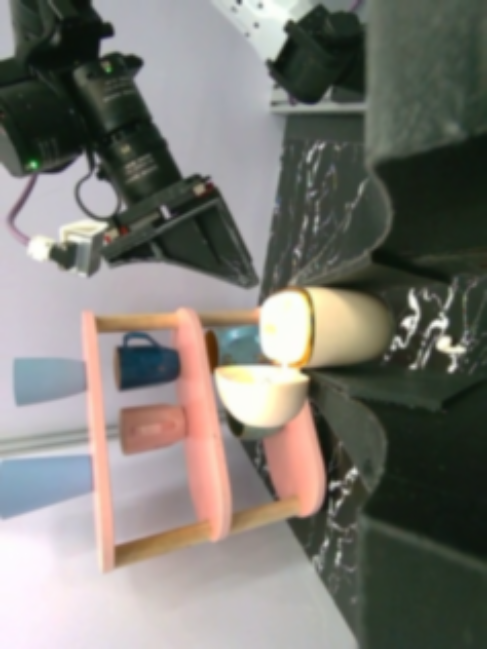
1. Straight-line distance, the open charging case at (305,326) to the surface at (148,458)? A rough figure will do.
89 centimetres
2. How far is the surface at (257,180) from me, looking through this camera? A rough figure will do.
82 centimetres
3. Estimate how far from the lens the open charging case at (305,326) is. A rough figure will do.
10 centimetres
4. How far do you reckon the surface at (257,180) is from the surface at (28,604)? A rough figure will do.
83 centimetres
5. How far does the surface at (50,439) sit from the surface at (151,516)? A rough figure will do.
30 centimetres
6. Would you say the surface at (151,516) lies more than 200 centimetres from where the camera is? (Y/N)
N
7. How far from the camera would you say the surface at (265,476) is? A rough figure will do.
88 centimetres
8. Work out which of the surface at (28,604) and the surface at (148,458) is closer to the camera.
the surface at (28,604)
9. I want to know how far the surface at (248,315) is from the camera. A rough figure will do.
79 centimetres
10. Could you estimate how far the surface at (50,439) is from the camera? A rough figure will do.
87 centimetres
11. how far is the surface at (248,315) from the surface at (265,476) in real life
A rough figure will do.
37 centimetres
